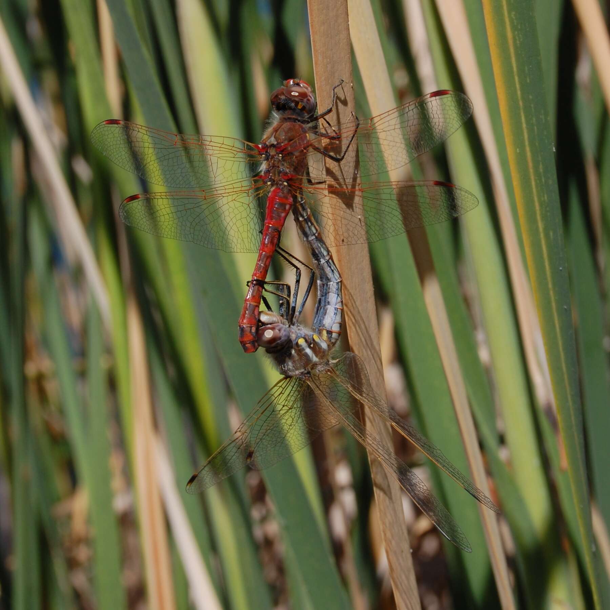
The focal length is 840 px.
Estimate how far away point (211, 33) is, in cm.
11.9
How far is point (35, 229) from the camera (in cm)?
15.9
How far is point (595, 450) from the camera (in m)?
0.118
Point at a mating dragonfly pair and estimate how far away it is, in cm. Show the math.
Location: (300, 189)
Opposite edges: (271, 97), (461, 548)
Apparent span = sqrt((461 - 271)^2 + (548 - 97)^2) = 489 px
Actual span: about 6.9 cm
Depth = focal length * actual span / apparent span = 840 * 6.9 / 489 = 11.9 cm
